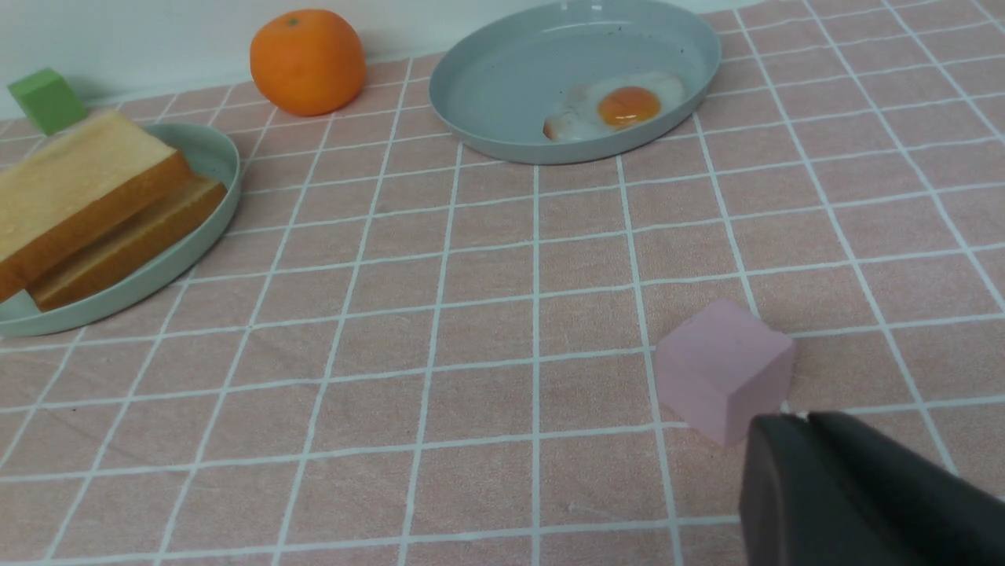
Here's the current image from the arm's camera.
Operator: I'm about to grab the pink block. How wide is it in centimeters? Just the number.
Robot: 4.9
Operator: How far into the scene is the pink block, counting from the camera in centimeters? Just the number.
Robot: 24.5
